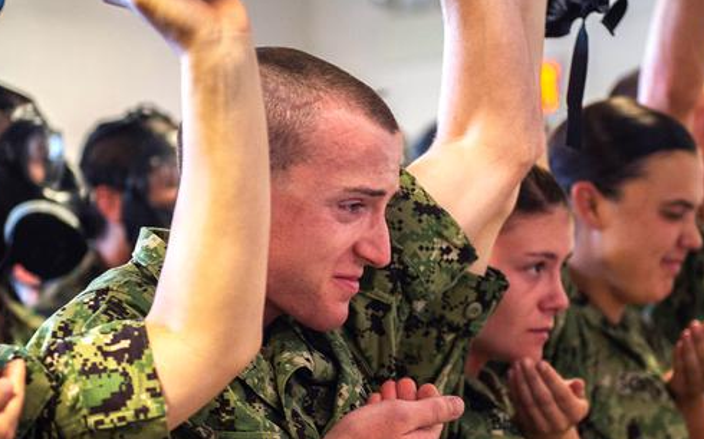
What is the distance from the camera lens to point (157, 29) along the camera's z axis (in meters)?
1.21

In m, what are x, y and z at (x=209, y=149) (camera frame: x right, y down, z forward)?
(-0.13, -0.06, 1.21)

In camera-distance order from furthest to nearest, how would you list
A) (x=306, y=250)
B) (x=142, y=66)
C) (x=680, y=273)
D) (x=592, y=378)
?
1. (x=142, y=66)
2. (x=680, y=273)
3. (x=592, y=378)
4. (x=306, y=250)

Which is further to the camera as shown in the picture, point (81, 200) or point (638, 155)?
point (81, 200)

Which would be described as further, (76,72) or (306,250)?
(76,72)

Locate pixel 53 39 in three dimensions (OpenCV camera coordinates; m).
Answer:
(-0.82, -0.50, 3.79)

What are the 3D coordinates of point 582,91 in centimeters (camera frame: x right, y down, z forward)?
(32, -18, 188)

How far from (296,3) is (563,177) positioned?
571 millimetres

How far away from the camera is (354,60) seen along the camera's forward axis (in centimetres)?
286

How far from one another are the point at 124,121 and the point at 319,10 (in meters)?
0.50

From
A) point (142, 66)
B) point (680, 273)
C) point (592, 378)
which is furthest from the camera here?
point (142, 66)

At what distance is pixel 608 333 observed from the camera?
218cm

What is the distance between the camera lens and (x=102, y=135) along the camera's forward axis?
9.45ft

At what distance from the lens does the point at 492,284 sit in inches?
65.9

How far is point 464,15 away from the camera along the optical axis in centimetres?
168

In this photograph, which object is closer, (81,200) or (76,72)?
(81,200)

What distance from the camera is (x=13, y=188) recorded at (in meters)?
2.26

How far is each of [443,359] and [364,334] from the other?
5.0 inches

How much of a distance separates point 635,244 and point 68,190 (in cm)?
111

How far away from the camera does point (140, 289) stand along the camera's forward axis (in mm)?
1386

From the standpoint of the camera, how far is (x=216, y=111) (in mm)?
1208

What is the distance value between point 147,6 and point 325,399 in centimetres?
54

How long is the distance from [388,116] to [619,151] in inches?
33.1
